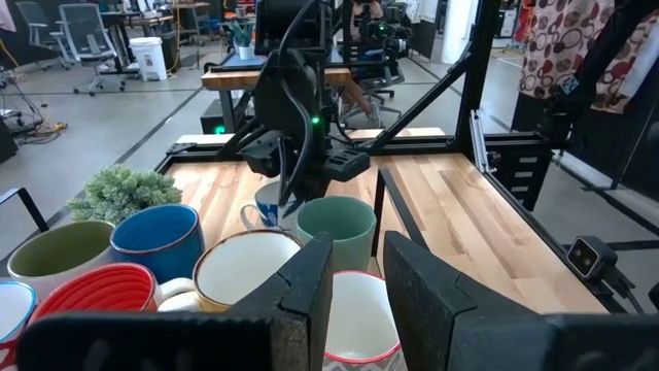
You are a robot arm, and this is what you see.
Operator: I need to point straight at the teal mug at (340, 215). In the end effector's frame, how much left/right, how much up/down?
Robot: Left: 0.1 cm, down: 11.6 cm
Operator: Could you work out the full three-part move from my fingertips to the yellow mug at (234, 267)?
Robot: Left: 9.9 cm, down: 11.6 cm, forward: 16.3 cm
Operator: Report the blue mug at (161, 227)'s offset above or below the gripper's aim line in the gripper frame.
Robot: Down: 11.6 cm
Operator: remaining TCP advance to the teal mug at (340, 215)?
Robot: 27.7 cm
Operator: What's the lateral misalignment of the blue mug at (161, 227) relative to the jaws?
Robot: Left: 20.6 cm
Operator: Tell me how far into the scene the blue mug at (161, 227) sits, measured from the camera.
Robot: 38.0 cm
